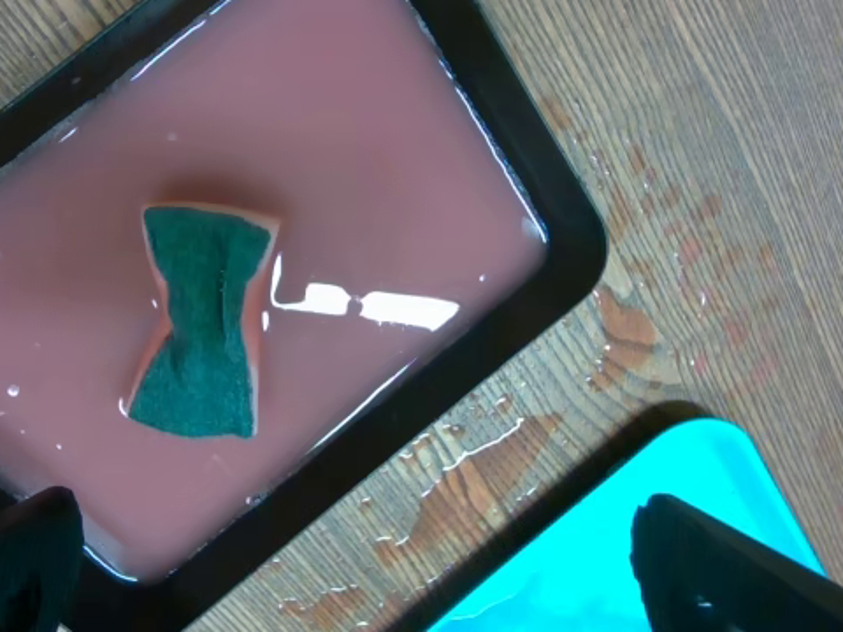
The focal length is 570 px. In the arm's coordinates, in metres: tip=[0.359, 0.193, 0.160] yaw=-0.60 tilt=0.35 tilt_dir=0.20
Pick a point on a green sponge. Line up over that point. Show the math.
Green sponge: pixel (209, 246)
Where the gripper would land: (264, 320)
Error right in the picture ~ -0.022 m
Error up in the picture ~ 0.034 m
Picture right, in the arm's axes = (cos(yaw), sin(yaw)) = (cos(-0.60), sin(-0.60)) = (0.825, -0.565)
Picture up, in the arm's axes = (-sin(yaw), cos(yaw)) = (0.565, 0.825)
Move = error right * picture right + error up * picture up = -0.022 * (0.825, -0.565) + 0.034 * (0.565, 0.825) = (0.001, 0.040) m
New position = tip + move = (0.359, 0.193) + (0.001, 0.040) = (0.360, 0.233) m
Distance to move = sqrt(0.001**2 + 0.040**2) = 0.040 m
Lined up before moving (within 0.02 m)? 0.040 >= 0.02, so no
